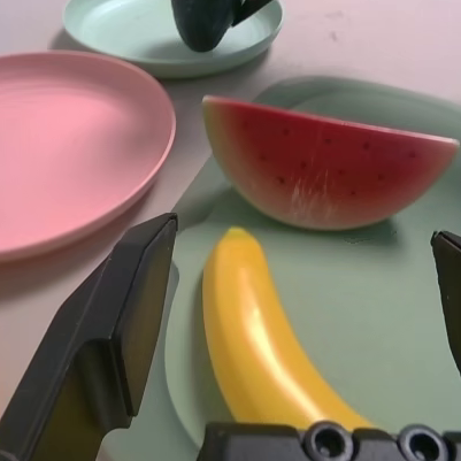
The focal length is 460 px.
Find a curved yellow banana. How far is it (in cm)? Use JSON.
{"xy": [269, 379], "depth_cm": 16.9}
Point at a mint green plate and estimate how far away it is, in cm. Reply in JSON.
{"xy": [121, 17], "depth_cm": 43.6}
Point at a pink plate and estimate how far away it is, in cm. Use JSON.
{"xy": [29, 148], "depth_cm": 30.4}
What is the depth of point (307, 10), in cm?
48.3
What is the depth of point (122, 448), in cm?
18.3
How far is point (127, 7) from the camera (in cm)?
45.0
